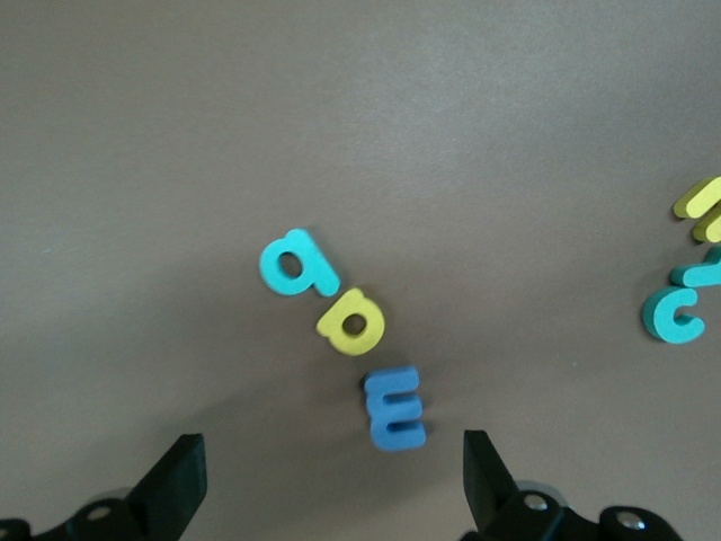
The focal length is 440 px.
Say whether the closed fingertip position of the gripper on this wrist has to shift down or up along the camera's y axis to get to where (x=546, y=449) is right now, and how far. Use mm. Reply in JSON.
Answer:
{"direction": "down", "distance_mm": 20}

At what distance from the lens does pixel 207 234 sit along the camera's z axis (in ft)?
0.601

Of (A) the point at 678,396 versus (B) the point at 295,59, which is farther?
(A) the point at 678,396

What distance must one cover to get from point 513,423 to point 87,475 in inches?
7.79

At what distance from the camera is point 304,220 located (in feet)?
0.603

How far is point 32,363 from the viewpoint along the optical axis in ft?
0.620

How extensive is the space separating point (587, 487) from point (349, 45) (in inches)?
8.98

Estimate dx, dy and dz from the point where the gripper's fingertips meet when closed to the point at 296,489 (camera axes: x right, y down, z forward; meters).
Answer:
(-0.021, 0.038, 0.040)

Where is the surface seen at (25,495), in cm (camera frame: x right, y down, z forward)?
(-15.5, 10.1, 19.9)

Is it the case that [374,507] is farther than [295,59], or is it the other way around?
[374,507]

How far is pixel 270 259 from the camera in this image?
178 mm

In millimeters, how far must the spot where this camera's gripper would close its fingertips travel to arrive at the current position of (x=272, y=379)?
46

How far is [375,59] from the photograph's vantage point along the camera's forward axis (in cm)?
17.4

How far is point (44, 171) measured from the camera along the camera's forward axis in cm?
17.6

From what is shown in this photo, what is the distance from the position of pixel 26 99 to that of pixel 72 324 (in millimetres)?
92

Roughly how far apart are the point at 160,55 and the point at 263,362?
132 mm

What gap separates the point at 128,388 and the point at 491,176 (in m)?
0.183

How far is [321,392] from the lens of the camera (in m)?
0.197

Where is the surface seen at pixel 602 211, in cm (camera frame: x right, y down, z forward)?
(10.3, -2.8, 18.8)

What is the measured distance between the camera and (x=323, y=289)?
0.181m

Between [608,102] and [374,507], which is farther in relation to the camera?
[374,507]

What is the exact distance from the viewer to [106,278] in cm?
18.4

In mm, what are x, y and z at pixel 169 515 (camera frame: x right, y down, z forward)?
(-55, 68, 123)

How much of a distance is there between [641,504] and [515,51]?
21.9 centimetres

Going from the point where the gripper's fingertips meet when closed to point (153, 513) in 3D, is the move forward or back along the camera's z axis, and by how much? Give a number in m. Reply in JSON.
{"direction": "back", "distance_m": 0.050}
